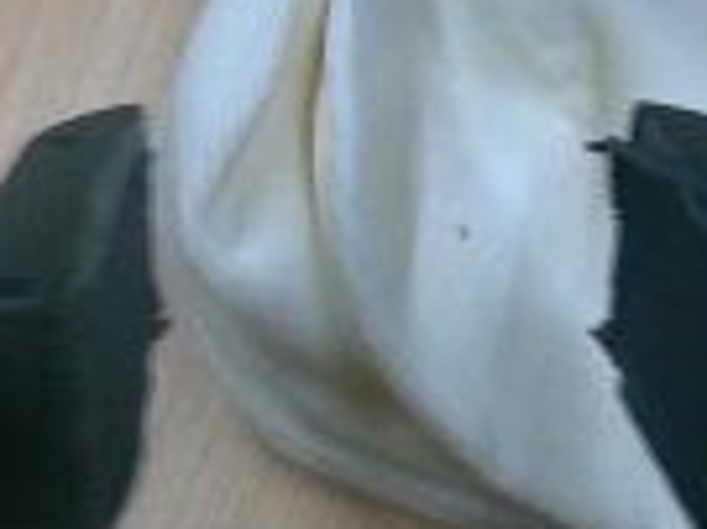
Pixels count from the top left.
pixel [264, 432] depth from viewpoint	14 cm
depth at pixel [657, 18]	13 cm
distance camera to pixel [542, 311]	12 cm
